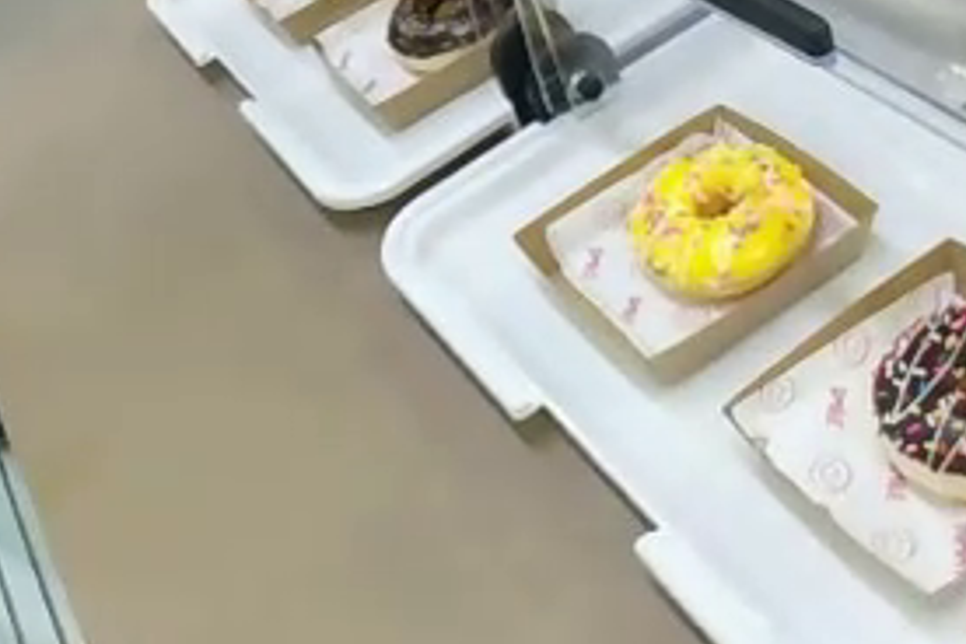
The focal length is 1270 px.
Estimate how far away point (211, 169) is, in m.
0.870
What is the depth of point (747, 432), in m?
0.537
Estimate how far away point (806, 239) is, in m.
0.600
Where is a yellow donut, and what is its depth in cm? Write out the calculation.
Position in the image: (726, 215)
Edges: (639, 258), (806, 186)
Apparent size = sqrt((806 - 639)**2 + (258 - 186)**2) = 182 px
True size ~ 9.1 cm
Distance = focal length * true size / apparent size = 1270 * 9.1 / 182 = 63.5 cm
